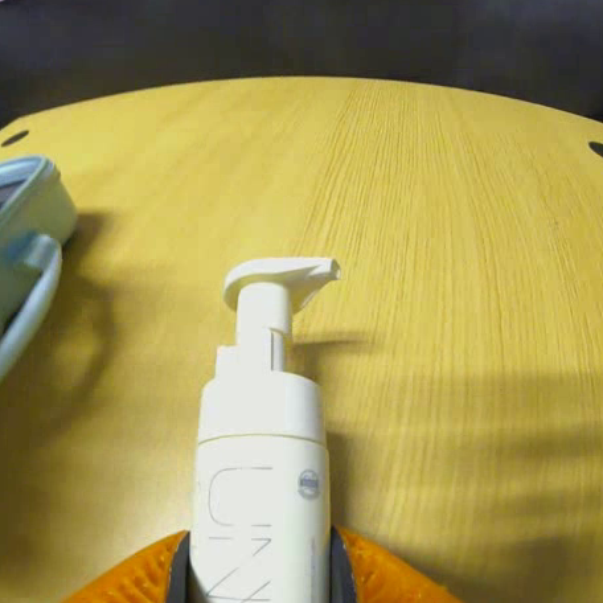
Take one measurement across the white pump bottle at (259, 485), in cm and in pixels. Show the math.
True size ≈ 4.2 cm
Opposite edges: (193, 484), (328, 487)
Size in the image = √((328 − 193)² + (487 − 484)²) = 135 px
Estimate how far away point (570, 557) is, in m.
0.149
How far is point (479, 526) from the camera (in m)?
0.171
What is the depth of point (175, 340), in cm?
25.6
